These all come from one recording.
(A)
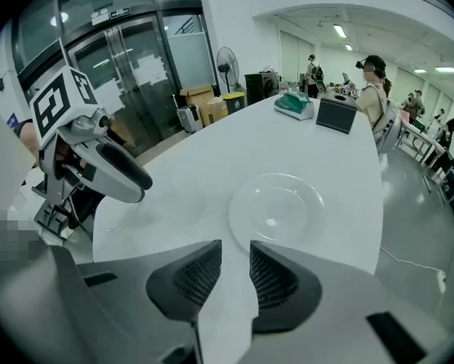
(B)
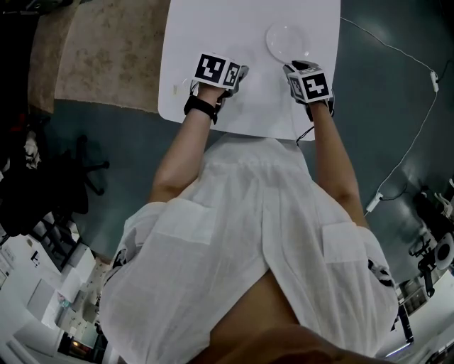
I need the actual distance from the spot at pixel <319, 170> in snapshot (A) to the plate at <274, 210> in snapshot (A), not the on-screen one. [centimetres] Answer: The direct distance between the spot at pixel <319, 170> in snapshot (A) and the plate at <274, 210> in snapshot (A) works out to 14 centimeters.
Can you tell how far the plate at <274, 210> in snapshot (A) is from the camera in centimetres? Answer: The distance between the lens and the plate at <274, 210> in snapshot (A) is 19 centimeters.
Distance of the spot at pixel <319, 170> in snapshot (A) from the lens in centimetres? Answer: The camera sees the spot at pixel <319, 170> in snapshot (A) at a depth of 22 centimeters.
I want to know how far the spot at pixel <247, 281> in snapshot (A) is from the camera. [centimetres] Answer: The scene depth at the spot at pixel <247, 281> in snapshot (A) is 13 centimeters.
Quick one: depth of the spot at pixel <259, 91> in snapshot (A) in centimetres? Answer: The spot at pixel <259, 91> in snapshot (A) appears at a camera distance of 222 centimeters.
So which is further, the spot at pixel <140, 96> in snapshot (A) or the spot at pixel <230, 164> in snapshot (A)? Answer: Given the spot at pixel <140, 96> in snapshot (A) and the spot at pixel <230, 164> in snapshot (A), the farther one from the lens is the spot at pixel <140, 96> in snapshot (A).
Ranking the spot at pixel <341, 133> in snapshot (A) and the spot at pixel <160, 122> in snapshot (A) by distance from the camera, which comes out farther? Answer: Depth comparison of the spot at pixel <341, 133> in snapshot (A) and the spot at pixel <160, 122> in snapshot (A): the farther is the spot at pixel <160, 122> in snapshot (A).
